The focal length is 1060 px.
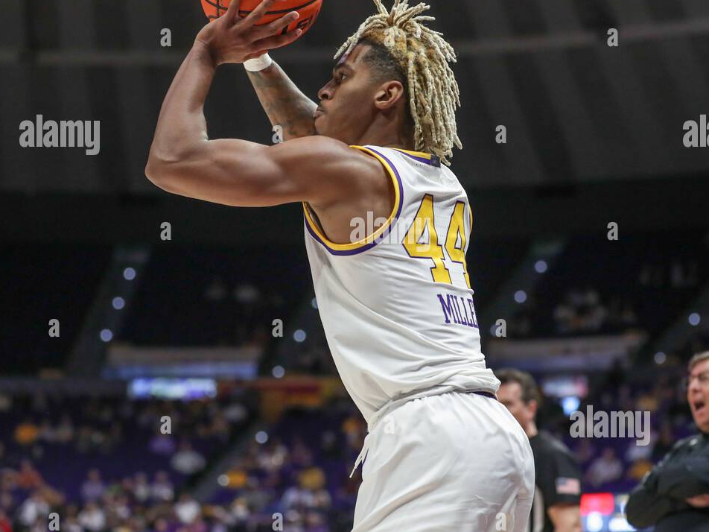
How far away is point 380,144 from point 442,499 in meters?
1.09

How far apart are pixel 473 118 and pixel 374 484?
16.0m

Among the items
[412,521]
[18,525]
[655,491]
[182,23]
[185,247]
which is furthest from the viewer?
[185,247]

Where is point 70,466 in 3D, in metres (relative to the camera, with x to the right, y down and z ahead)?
(-4.84, 3.41, 18.30)

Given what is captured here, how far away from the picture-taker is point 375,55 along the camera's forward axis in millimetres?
3207

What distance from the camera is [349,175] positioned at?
2852mm

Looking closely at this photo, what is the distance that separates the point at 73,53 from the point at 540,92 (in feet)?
26.5

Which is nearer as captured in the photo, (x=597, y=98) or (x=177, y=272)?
(x=597, y=98)

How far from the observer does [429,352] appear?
2.87m

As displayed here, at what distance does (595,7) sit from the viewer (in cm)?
1693

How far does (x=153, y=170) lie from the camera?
2.79 metres

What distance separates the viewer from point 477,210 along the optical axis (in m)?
20.2

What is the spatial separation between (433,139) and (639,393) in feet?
50.7

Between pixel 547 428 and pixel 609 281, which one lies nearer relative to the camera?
pixel 547 428

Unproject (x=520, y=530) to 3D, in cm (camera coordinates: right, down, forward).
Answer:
(45, 72, 287)

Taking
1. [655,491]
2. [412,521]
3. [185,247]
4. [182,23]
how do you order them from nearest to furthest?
[412,521] → [655,491] → [182,23] → [185,247]

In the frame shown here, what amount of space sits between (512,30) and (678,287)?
576cm

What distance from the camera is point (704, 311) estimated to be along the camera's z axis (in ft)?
61.9

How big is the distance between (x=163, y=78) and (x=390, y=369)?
16653 millimetres

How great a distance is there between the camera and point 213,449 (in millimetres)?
18716

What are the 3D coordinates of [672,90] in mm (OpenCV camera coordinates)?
(5270, -2911, 17491)

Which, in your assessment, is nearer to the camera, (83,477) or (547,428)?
(547,428)

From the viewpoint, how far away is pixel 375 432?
9.33 feet
